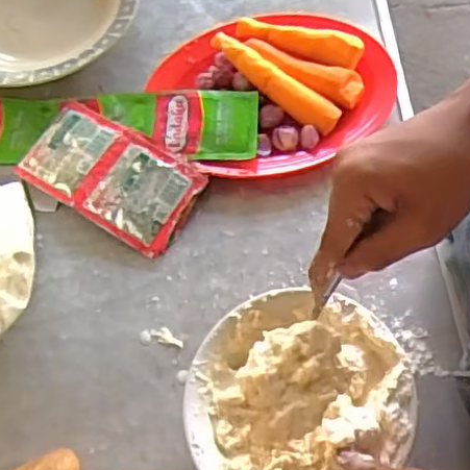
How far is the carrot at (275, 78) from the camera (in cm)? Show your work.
Edge pixels: (211, 42), (335, 127)
True size ≈ 13.6 cm
Size in pixels = sqrt((335 - 211)^2 + (127 - 42)^2) = 150 px
Focal length ≈ 670 px
Depth = focal length * true size / size in pixels = 670 * 13.6 / 150 = 60.7 cm
